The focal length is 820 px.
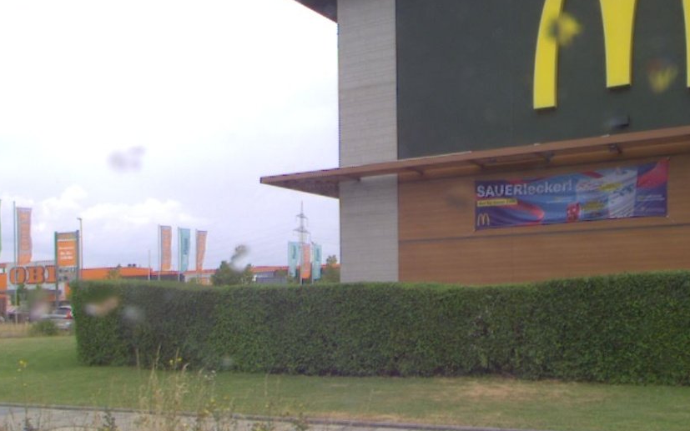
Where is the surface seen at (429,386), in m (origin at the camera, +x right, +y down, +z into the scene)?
(1.15, 2.23, 10.98)

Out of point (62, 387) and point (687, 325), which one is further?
point (62, 387)

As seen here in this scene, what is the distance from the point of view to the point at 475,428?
7472 millimetres

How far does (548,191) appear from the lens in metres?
17.3

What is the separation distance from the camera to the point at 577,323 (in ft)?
35.4

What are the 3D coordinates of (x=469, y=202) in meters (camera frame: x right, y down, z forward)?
(2.72, -0.23, 18.27)

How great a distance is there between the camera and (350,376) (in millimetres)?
12525

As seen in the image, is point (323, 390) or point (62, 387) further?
point (62, 387)

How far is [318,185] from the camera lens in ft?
68.0

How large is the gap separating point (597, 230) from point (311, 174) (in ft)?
21.3

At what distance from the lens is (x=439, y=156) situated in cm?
1873

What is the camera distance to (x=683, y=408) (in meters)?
8.49

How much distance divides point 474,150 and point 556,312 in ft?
25.7

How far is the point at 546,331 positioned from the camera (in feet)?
36.1

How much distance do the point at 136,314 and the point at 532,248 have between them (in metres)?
8.25

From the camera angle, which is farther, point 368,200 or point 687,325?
point 368,200

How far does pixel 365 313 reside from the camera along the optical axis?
1240 centimetres

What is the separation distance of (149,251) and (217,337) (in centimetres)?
5516

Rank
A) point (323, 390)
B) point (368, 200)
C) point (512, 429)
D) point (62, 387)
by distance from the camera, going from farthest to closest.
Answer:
1. point (368, 200)
2. point (62, 387)
3. point (323, 390)
4. point (512, 429)

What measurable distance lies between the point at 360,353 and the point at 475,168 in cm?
704

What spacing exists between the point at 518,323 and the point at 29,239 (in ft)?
195

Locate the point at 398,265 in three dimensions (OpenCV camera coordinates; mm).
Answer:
(1235, 1122, 19007)

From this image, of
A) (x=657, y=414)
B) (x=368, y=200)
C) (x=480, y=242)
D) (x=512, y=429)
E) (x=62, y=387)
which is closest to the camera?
(x=512, y=429)
